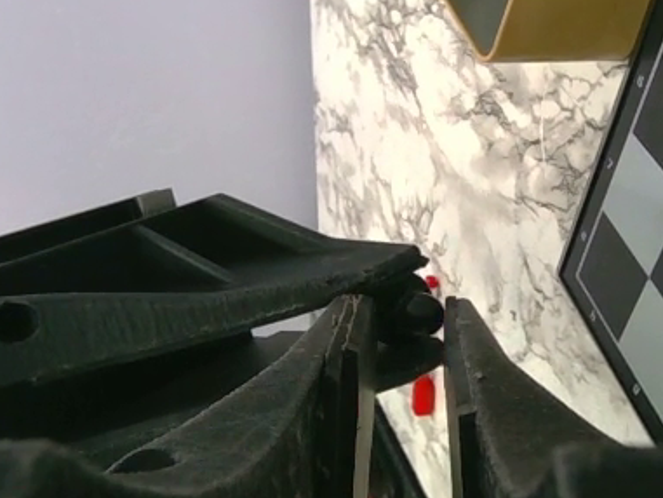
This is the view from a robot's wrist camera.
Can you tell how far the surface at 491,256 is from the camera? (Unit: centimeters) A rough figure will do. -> Around 39 centimeters.
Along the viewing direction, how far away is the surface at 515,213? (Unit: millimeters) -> The depth is 349 millimeters.
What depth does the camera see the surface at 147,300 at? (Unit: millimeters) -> The camera is 158 millimeters from the surface at 147,300.
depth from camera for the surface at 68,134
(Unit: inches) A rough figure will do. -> The depth is 33 inches.
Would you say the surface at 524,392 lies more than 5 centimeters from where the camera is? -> yes
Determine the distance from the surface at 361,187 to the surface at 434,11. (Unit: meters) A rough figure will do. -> About 0.24 meters.
